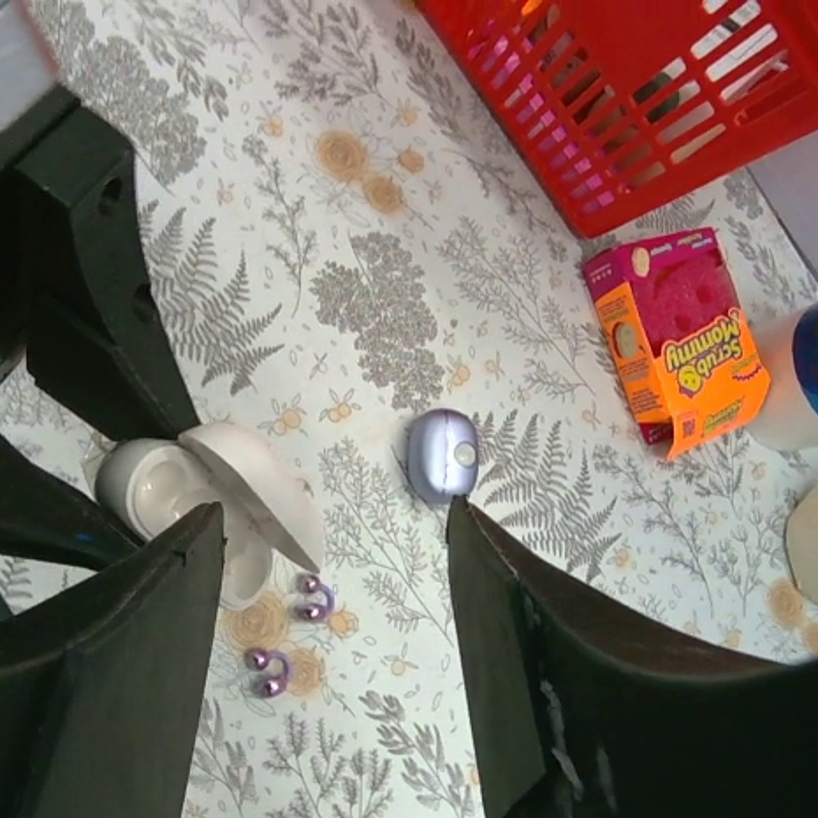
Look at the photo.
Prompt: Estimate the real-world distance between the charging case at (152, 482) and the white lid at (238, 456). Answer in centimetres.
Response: Roughly 2cm in a straight line.

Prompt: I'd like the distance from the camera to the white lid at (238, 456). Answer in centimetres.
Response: The depth is 18cm.

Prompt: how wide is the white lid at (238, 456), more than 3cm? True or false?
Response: False

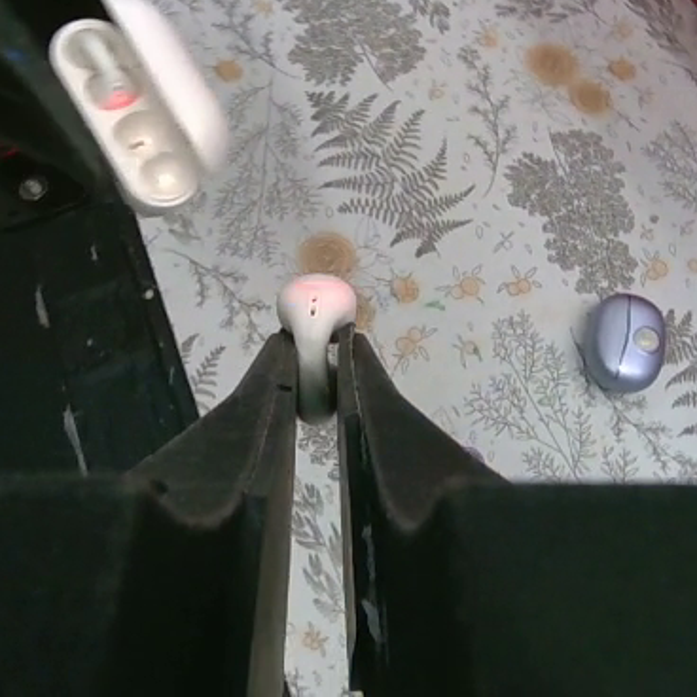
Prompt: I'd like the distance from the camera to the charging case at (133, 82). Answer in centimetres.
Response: The depth is 23cm.

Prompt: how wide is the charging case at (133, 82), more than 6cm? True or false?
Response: False

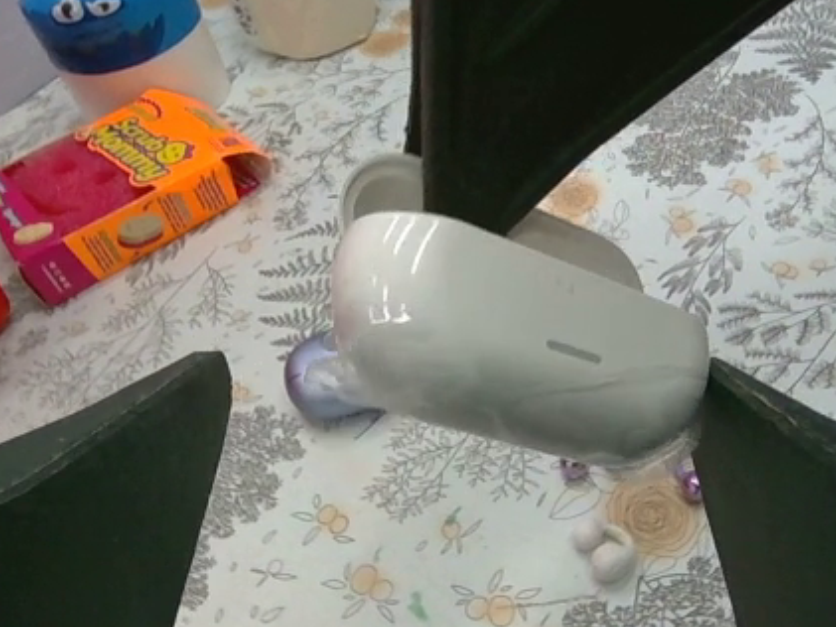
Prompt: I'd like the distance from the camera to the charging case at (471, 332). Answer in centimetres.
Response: The depth is 11cm.

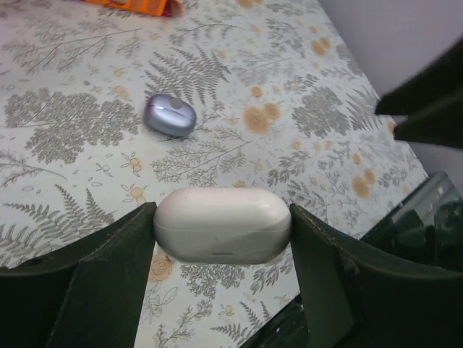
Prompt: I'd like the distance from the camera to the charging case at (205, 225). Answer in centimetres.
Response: The depth is 13cm.

